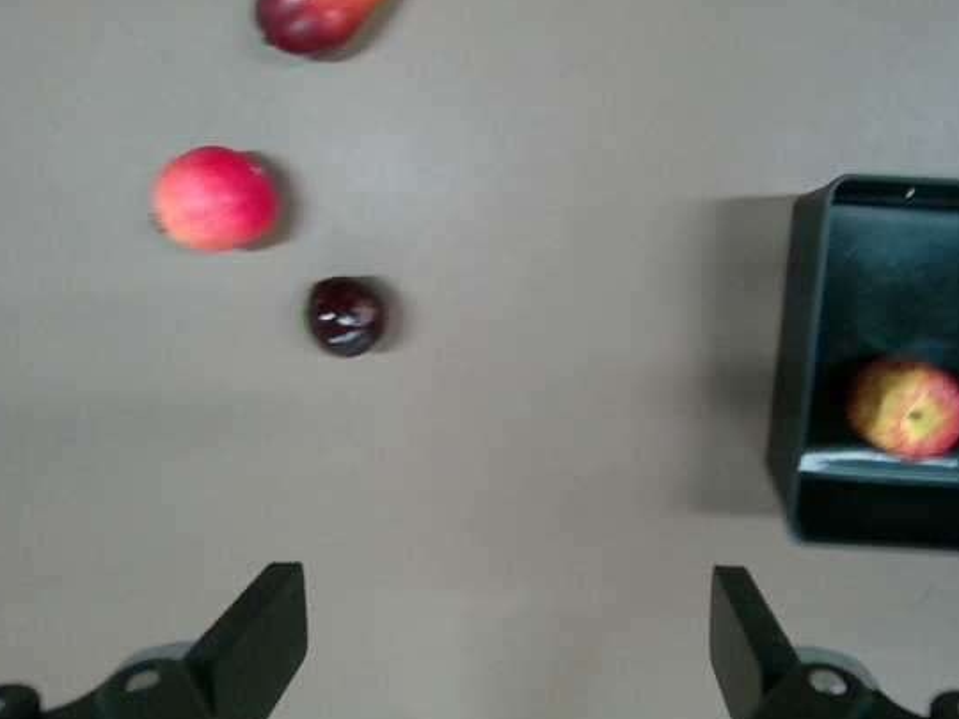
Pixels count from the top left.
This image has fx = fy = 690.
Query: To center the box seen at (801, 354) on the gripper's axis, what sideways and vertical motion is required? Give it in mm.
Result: Go 176 millimetres right and 28 millimetres up.
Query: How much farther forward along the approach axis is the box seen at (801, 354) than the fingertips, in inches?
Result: I'd say 11.6 inches.
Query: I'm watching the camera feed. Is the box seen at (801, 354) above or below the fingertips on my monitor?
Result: The box seen at (801, 354) appears above the fingertips in the 2D image.
